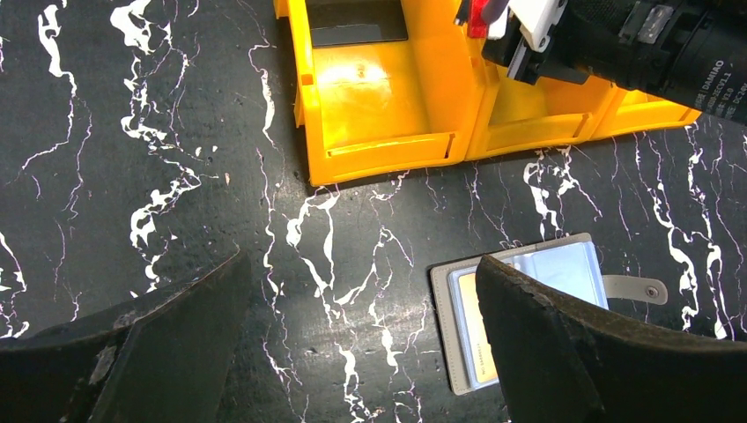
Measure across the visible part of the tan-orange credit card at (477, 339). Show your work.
Actual size ≈ 8.6 cm
Edge pixels: (463, 275), (487, 381)
Size in the image = √((487 - 463)² + (381 - 275)²) = 109 px
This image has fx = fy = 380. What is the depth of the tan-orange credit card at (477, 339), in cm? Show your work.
Distance = focal length · actual size / size in the image = 380 · 8.6 / 109 = 30.0 cm
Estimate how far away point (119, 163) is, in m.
0.268
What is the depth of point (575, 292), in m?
0.323
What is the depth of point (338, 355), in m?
0.290
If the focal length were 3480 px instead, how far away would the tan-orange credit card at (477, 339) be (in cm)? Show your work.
Distance = focal length · actual size / size in the image = 3480 · 8.6 / 109 = 274.6 cm
